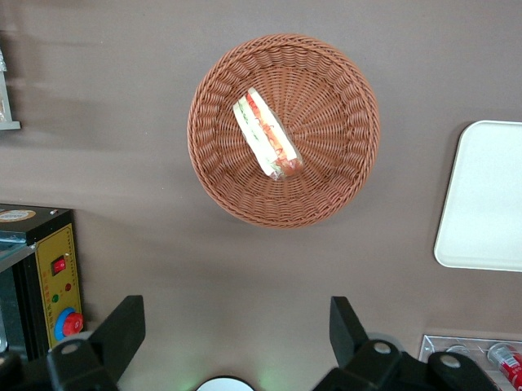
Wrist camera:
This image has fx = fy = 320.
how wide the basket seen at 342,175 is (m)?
0.290 meters
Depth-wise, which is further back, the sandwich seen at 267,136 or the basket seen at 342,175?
the basket
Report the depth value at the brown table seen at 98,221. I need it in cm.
59.2 centimeters
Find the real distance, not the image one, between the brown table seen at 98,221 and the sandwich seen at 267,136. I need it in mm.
376 millimeters
